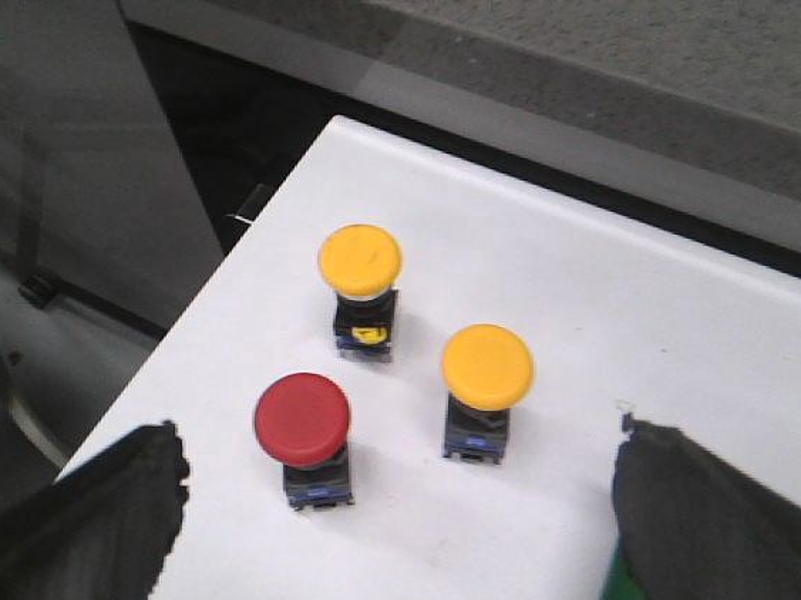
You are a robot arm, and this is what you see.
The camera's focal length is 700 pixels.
(1) In an unmirrored copy of the camera image, which side of the red button at pixel column 303, row 411 would the yellow button at pixel column 485, row 359 appear on: right or left?
Solution: Right
(2) The red button at pixel column 303, row 411 is not as close as the yellow button at pixel column 485, row 359 to which side edge of the photo, right or left?
Solution: Right
